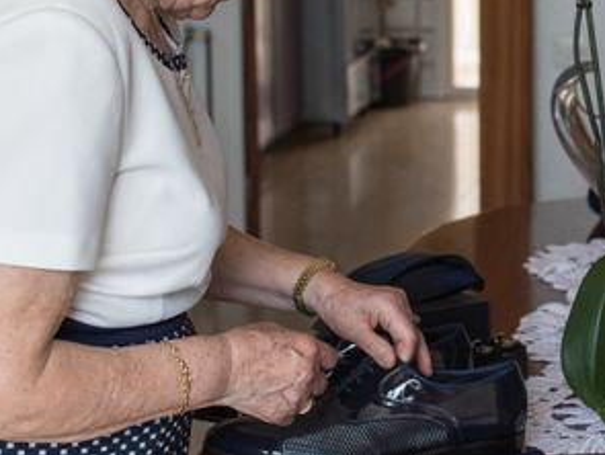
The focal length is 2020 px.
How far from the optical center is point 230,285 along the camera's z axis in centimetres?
211

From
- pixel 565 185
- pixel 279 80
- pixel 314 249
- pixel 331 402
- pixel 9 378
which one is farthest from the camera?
pixel 279 80

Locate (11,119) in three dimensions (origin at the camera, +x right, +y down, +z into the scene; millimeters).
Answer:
(-217, -81, 1515)

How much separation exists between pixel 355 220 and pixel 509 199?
4.55ft

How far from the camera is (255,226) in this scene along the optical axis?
229 inches

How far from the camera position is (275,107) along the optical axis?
783cm

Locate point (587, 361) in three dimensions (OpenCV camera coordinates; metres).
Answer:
(0.27, 0.13, 1.94)

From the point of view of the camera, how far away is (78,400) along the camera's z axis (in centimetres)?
160

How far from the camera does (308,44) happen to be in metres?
8.10

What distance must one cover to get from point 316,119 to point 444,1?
97 cm

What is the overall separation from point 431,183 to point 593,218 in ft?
13.3

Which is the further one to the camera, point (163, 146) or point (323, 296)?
point (323, 296)

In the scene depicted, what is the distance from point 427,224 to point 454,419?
4706 mm

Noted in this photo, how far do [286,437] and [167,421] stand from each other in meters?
0.11

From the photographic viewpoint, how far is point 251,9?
5.51m

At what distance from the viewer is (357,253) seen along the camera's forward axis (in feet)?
20.2

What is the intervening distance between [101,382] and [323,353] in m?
0.23

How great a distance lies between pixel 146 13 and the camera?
69.6 inches

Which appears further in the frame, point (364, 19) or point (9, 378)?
point (364, 19)

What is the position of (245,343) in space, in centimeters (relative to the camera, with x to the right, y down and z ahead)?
(-5, 10, 171)

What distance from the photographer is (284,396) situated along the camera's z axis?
1.73 metres

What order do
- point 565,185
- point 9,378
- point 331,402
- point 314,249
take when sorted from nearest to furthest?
point 9,378 < point 331,402 < point 565,185 < point 314,249
